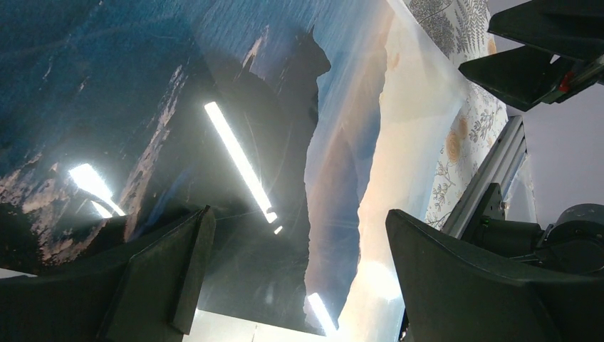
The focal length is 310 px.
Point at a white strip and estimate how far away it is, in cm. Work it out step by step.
Location: (233, 147)
Edge pixels: (209, 103), (273, 221)
Apparent span = √((273 - 209)² + (221 - 103)²) = 134 px
True span ≈ 7.5 cm
Depth = focal length × true span / apparent span = 310 × 7.5 / 134 = 17.4 cm
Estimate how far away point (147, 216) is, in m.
0.135
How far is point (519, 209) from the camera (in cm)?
55.4
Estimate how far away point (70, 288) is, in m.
0.059
